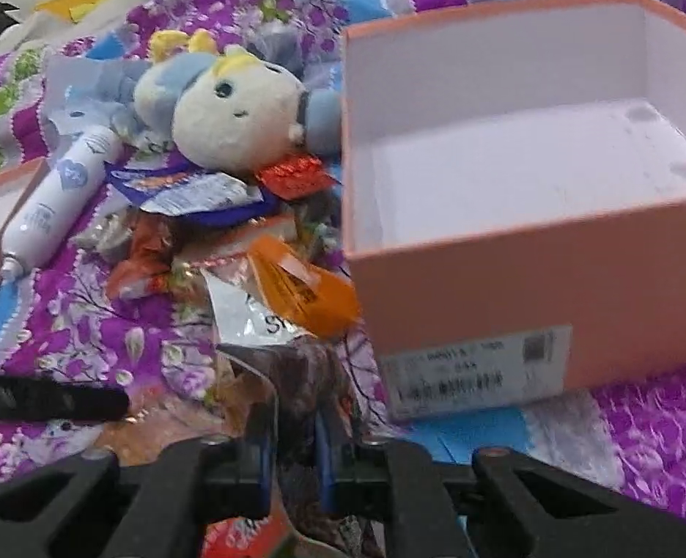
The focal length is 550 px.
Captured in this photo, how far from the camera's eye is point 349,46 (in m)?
0.470

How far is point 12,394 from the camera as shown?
177 mm

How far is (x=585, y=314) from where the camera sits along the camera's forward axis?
23.1 centimetres

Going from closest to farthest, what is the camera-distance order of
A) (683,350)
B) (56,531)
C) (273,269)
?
(56,531)
(683,350)
(273,269)

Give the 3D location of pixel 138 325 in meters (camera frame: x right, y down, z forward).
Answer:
(-0.148, 0.033, 0.374)

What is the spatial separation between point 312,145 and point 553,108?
0.252m

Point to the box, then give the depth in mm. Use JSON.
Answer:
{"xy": [610, 280], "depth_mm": 217}

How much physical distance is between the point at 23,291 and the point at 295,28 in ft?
1.470

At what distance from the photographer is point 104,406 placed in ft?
0.733

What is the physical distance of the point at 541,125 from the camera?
494 mm

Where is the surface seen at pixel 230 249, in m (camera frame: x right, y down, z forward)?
(-0.083, -0.022, 0.395)

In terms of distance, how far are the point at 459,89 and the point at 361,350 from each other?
30.5 cm

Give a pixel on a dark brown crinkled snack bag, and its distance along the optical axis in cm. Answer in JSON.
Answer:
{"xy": [281, 368], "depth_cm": 12.8}

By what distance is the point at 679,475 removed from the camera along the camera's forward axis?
0.710 feet

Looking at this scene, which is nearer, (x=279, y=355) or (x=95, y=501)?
(x=95, y=501)

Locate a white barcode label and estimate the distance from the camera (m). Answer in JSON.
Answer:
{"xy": [478, 372], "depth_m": 0.255}

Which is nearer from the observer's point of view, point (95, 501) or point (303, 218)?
point (95, 501)

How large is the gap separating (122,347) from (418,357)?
0.230 metres

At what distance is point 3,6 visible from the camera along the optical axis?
68.45 inches

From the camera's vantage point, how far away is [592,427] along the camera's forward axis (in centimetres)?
25.2
